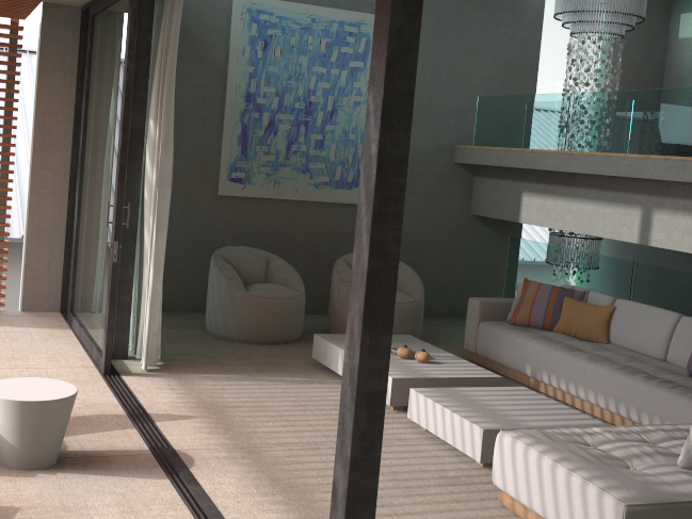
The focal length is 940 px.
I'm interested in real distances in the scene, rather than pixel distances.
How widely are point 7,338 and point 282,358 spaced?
231 centimetres

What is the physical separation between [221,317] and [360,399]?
17.4 feet

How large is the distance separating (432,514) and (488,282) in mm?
6456

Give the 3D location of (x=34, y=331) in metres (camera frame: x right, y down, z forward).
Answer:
(-2.72, 0.64, 8.16)

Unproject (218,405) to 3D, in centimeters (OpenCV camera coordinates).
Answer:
(-87, 98, 639)

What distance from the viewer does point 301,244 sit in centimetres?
1007

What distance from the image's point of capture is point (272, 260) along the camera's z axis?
9.11 m

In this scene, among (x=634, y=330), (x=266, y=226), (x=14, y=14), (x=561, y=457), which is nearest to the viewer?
(x=561, y=457)

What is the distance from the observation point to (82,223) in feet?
27.1

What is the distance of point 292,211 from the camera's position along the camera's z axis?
32.7 feet

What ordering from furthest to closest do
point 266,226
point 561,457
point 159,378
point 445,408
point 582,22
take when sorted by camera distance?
point 582,22, point 266,226, point 159,378, point 445,408, point 561,457

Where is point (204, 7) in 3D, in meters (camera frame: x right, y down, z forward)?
(-1.42, -2.53, 9.28)

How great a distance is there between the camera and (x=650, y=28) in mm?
11556

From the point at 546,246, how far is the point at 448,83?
210cm

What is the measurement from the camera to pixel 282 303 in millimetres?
8487

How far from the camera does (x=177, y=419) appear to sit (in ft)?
19.6

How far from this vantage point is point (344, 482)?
11.0ft

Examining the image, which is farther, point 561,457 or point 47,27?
point 47,27

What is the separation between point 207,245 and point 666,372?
4.70 m

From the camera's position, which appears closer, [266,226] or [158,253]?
[158,253]

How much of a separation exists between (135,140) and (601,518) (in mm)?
4503

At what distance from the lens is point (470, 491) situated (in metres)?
5.23

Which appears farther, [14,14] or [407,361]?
[14,14]
